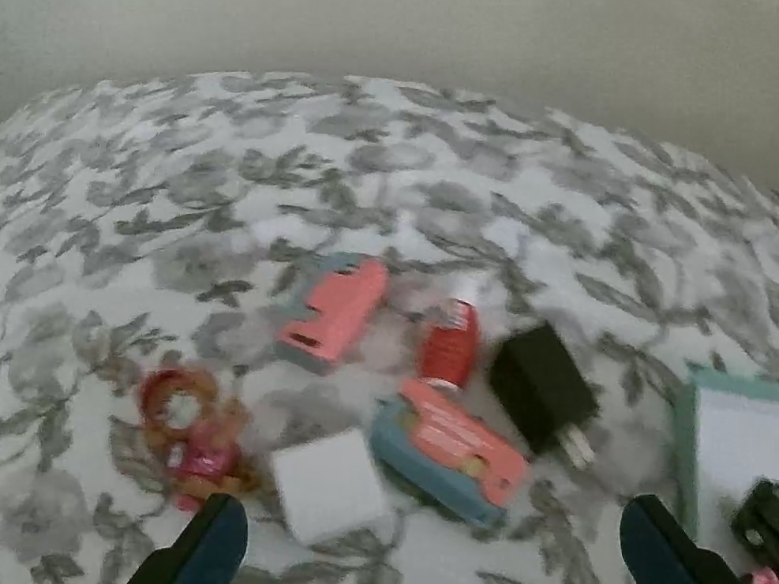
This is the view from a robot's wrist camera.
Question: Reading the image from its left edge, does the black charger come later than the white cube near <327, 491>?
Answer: yes

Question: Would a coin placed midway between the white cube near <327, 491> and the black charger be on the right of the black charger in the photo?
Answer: no

